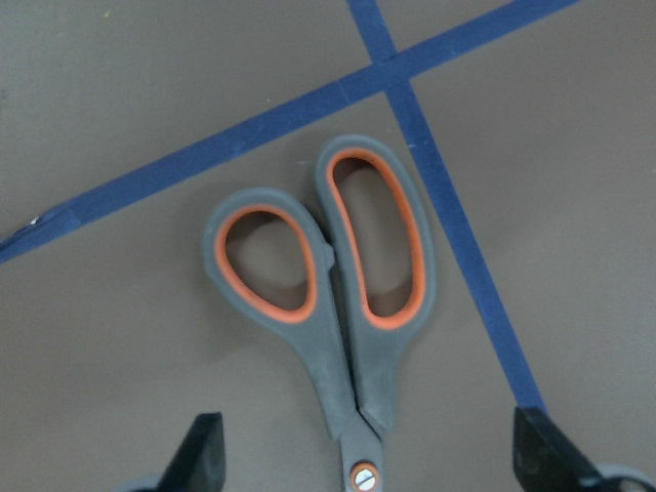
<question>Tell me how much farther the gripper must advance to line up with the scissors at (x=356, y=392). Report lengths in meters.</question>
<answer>0.008 meters</answer>
